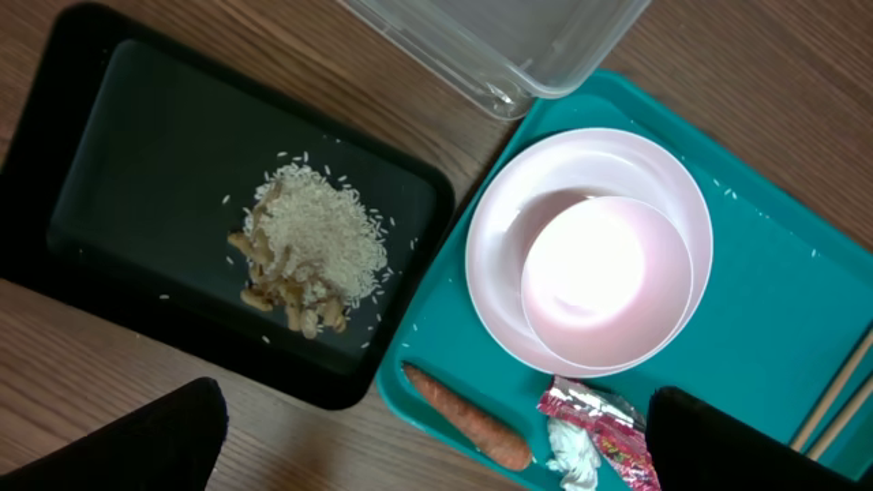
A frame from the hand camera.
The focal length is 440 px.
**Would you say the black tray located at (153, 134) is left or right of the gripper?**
Left.

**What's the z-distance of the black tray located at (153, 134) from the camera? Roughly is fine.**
313 mm from the camera.

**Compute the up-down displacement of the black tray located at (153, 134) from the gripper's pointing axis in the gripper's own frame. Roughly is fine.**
Target offset 6 mm up.

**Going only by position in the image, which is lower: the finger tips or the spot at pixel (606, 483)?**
The spot at pixel (606, 483) is lower in the image.

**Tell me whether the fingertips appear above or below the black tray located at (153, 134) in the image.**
The fingertips appear below the black tray located at (153, 134) in the image.

